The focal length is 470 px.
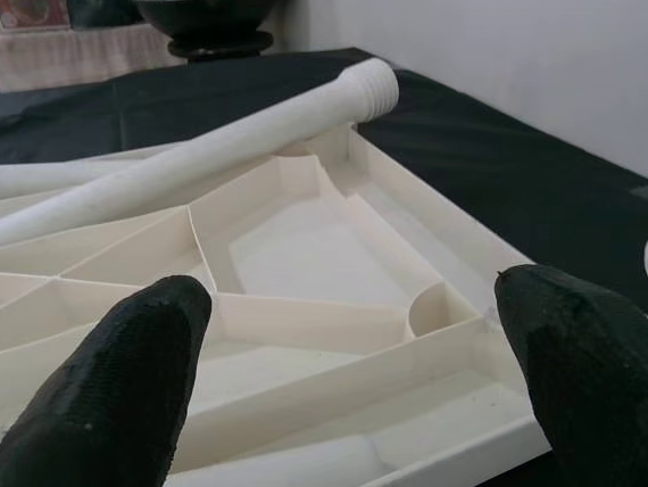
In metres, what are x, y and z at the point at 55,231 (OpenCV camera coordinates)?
(-0.178, -0.008, 0.304)

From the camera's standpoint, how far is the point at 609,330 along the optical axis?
0.219ft

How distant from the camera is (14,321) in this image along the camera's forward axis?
234 mm

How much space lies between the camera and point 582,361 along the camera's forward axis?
7.0 cm

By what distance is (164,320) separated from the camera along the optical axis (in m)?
0.079

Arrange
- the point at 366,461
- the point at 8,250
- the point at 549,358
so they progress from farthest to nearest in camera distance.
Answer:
the point at 8,250 → the point at 366,461 → the point at 549,358

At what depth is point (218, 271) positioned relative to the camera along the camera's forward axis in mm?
284

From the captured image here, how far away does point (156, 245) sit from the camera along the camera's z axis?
0.963ft

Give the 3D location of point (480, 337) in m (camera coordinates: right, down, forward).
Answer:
(0.070, 0.042, 0.207)

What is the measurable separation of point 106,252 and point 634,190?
39.7cm

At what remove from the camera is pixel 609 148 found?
16.96 inches

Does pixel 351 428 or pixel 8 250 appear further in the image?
pixel 8 250

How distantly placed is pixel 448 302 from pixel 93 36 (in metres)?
1.355

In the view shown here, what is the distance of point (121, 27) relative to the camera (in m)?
1.247

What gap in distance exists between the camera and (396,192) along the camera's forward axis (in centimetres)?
34.6

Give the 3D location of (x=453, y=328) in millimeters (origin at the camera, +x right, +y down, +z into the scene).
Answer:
(57, 37, 203)

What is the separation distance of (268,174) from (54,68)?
121.7 cm

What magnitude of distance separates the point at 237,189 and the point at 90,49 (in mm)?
1191

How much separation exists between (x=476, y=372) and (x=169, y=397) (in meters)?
0.167

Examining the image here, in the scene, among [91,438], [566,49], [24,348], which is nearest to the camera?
[91,438]

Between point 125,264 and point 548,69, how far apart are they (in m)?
0.448

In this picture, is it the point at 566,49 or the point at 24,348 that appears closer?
the point at 24,348

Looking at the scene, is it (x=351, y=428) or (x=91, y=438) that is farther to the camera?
(x=351, y=428)
